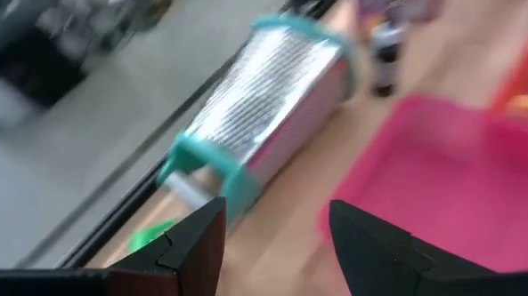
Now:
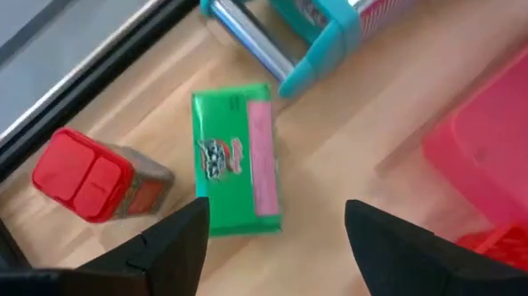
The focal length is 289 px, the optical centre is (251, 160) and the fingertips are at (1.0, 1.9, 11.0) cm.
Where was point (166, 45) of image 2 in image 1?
[147, 208]
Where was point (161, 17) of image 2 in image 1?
[139, 192]
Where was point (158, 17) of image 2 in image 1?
[137, 192]
